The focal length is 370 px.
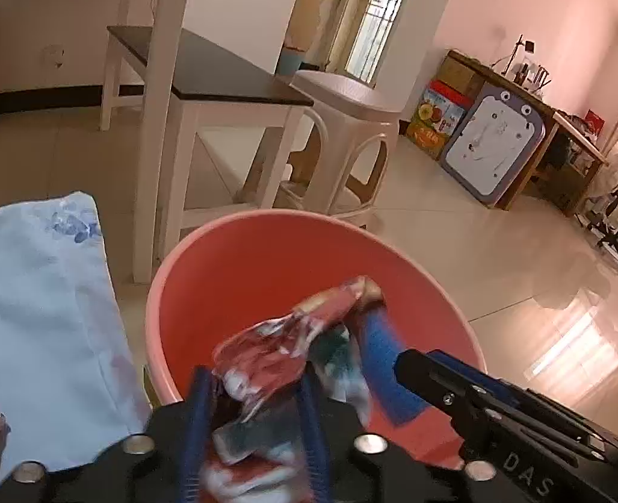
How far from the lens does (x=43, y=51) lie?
3.760 ft

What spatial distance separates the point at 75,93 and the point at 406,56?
6.856 ft

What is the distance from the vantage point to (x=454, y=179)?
224.2 centimetres

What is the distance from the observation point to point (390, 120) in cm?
99.8

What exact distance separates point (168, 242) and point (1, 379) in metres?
0.703

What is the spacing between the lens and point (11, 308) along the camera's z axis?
16.7 cm

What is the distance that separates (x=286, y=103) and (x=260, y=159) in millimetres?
358

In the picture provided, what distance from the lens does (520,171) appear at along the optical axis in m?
1.947

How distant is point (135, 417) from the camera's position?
0.155m

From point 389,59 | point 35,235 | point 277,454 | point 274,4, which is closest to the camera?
point 277,454

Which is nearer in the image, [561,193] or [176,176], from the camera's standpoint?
[176,176]

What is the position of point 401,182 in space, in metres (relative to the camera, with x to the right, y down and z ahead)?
(0.479, -0.352, 1.839)

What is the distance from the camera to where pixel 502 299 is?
139.3 cm

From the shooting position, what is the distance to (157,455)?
0.068 m

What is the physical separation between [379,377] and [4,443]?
0.196 meters

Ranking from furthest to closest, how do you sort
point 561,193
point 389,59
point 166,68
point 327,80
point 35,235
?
point 561,193
point 389,59
point 327,80
point 166,68
point 35,235

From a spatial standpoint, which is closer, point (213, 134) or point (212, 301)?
point (212, 301)

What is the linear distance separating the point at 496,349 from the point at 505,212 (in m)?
1.390

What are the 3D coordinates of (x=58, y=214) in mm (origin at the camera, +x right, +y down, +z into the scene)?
(-182, -31, 226)

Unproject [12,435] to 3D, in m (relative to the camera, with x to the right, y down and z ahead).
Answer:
(-0.143, 0.089, 0.121)

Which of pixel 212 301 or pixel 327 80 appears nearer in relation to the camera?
pixel 212 301

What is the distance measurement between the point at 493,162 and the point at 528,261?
639 mm

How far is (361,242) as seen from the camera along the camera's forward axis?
30.0cm
